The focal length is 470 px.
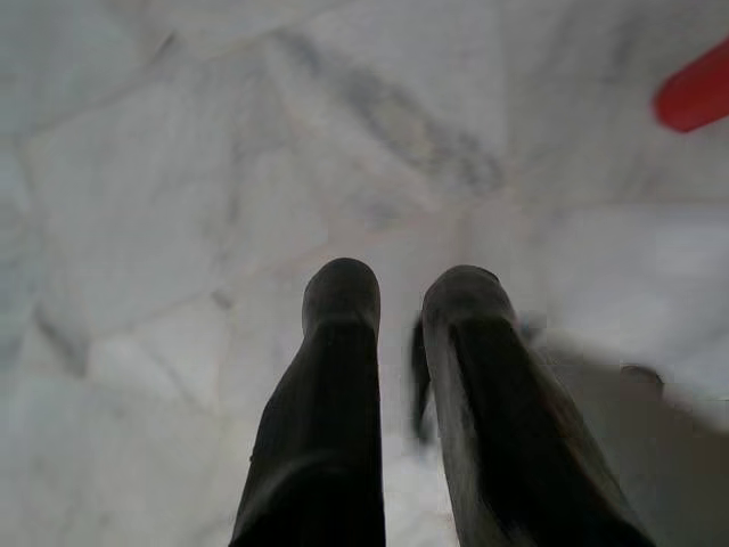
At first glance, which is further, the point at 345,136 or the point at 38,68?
the point at 38,68

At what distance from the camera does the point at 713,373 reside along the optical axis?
644mm

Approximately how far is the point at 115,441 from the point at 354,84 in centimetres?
61.5

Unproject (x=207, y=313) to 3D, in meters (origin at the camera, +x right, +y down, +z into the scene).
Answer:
(-0.226, 0.060, 0.665)

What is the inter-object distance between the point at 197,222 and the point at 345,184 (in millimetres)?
219

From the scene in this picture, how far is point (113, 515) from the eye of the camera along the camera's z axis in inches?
26.40

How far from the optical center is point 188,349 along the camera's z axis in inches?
26.21

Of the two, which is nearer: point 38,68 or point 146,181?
point 146,181

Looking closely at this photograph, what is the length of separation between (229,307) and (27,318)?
301 mm

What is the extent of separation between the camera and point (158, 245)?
26.34 inches

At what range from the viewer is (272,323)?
66.0 cm

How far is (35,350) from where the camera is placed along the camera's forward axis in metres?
0.676

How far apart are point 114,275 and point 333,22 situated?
0.479m

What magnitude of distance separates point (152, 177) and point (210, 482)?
44.8cm

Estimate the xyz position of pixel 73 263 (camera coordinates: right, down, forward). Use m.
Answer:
(-0.428, -0.012, 0.677)

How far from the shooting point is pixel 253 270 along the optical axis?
26.03 inches

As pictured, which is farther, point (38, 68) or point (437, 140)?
point (38, 68)

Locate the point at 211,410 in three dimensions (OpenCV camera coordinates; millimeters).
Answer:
(-222, 199, 664)

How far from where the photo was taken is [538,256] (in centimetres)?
64.2

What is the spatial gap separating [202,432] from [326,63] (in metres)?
0.554

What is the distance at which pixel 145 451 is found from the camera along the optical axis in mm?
668
